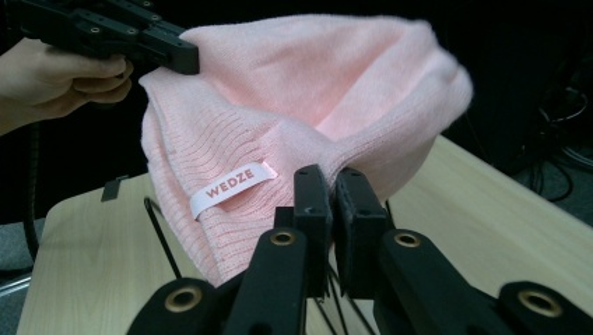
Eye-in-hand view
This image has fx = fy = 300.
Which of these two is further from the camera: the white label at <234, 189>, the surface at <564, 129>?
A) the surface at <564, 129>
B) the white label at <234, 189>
A
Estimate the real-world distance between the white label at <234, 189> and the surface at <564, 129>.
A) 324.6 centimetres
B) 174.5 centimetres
B
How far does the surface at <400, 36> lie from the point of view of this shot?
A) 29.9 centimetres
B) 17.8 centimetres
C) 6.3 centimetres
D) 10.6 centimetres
B
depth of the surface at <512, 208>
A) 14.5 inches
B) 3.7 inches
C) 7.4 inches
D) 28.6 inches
A
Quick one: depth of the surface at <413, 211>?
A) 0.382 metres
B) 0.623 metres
A
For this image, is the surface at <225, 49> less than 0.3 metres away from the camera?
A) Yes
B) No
A
